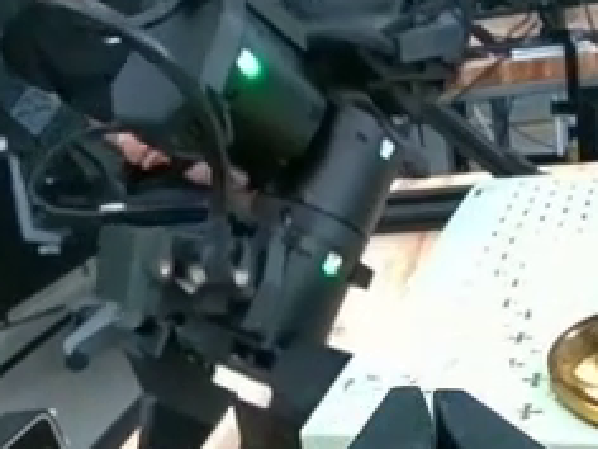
In this image, is the spot at pixel (176, 404) over 0.6 meters away from the camera?
No
I'd like to know the distance between the spot at pixel (84, 391) and the spot at pixel (181, 150). Report lengths in m.
My estimate is 2.353 meters.
Need the farther of the spot at pixel (46, 138) and the spot at pixel (305, 303) from the camera.
The spot at pixel (46, 138) is deeper.
how far away is the spot at pixel (84, 391) from the camera in this shot
Report lengths in m.
Close to 2.553 meters.
From where this photo was taken, how far away is the spot at pixel (181, 150), in m?
Close to 0.345 meters.
Depth to the spot at pixel (523, 77), please. Report lengths in m.
Looks like 1.689 meters.
Quick one: depth of the spot at pixel (1, 384), in m?
Close to 2.740 meters.
